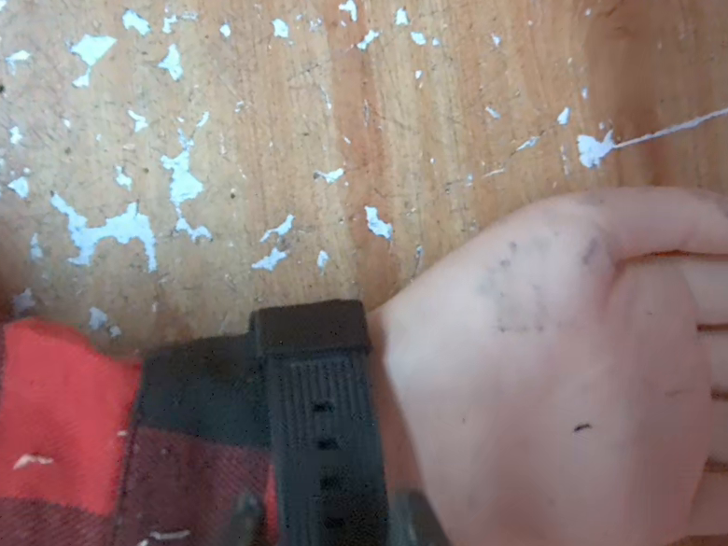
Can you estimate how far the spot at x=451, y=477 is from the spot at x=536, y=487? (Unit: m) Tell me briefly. roughly 0.024 meters
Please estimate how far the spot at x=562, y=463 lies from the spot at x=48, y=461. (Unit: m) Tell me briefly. Looks like 0.118 meters.
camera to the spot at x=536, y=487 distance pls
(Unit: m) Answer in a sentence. The spot at x=536, y=487 sits about 0.163 meters away.
